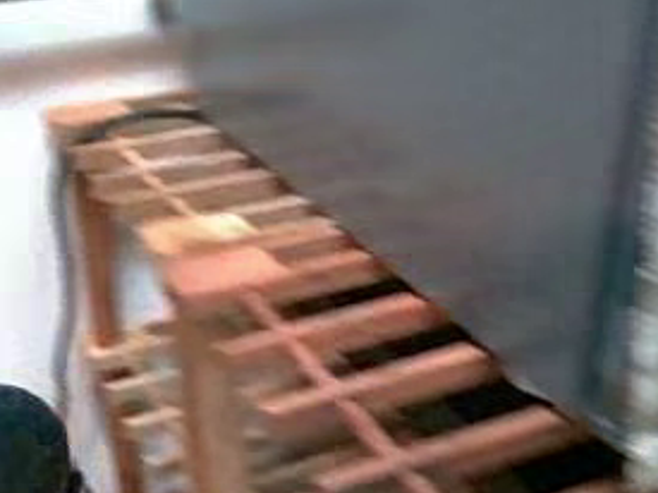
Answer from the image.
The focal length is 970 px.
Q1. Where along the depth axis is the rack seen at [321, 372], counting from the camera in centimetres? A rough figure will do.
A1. I'd estimate 38 cm.

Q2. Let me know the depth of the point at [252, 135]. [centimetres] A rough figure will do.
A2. Around 52 cm.

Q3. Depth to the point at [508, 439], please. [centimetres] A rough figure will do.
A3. Approximately 34 cm.

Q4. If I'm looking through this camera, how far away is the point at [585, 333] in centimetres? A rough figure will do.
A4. That's 30 cm.

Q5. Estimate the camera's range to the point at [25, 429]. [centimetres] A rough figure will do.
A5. I'd estimate 9 cm.

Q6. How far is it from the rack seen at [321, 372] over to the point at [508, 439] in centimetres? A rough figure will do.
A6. roughly 8 cm

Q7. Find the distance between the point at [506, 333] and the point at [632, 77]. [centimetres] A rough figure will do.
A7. Around 11 cm, point to point.

